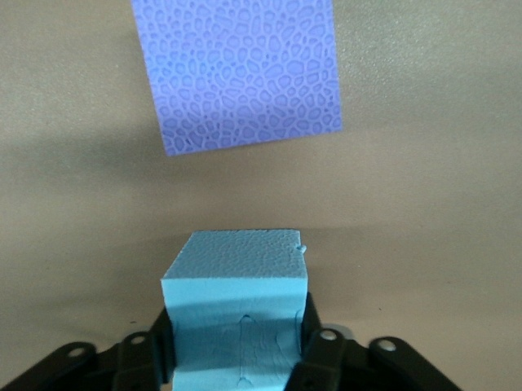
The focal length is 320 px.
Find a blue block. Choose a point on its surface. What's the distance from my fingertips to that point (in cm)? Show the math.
Where the fingertips would meet: at (242, 311), depth: about 16.4 cm
Blue block: at (234, 285), depth: about 12.3 cm
Forward = object depth - fingertip depth = 12.3 - 16.4 = -4.1 cm
Right of the fingertips: about 0.0 cm
Down from the fingertips: about -2.5 cm
Distance = sqrt(forward^2 + right^2 + down^2) = sqrt((-4.1)^2 + 0.0^2 + (-2.5)^2) = 4.8 cm
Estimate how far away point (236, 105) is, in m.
0.102
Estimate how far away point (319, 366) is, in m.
0.092
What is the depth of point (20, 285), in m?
0.185
